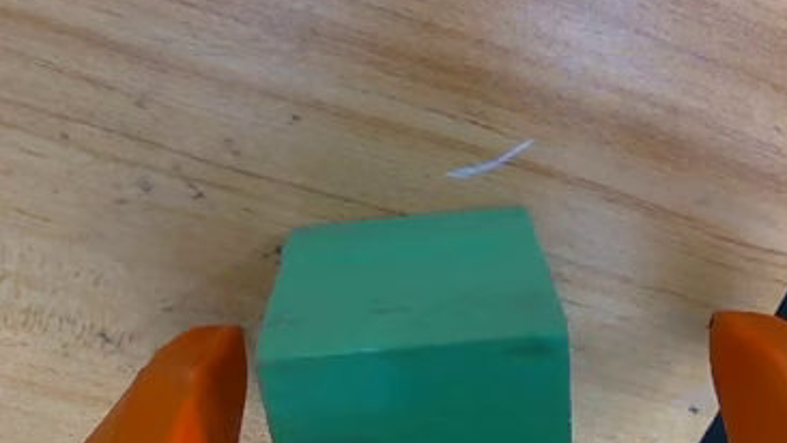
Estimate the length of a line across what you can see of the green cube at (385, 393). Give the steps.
Real span ≈ 3.9 cm
Endpoints: (264, 405), (568, 377)
Span in the image = √((568 − 264)² + (405 − 377)²) = 305 px
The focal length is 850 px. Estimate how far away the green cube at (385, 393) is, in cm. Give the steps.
Distance from the camera = focal length × real span ÷ span in the image = 850 × 3.9 ÷ 305 = 10.9 cm
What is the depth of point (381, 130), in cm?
13.4
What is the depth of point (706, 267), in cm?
14.8
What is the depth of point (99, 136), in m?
0.133
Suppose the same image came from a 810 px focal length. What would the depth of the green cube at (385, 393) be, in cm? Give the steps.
Distance from the camera = focal length × real span ÷ span in the image = 810 × 3.9 ÷ 305 = 10.4 cm
